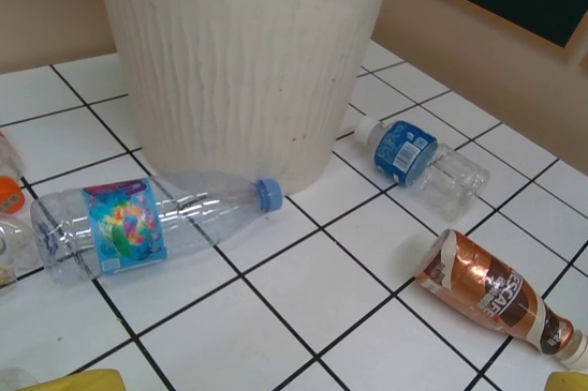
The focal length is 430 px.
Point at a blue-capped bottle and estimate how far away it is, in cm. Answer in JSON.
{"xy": [109, 229], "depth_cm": 30.7}
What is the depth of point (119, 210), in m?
0.311
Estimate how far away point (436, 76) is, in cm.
76.9
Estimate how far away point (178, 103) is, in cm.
35.0
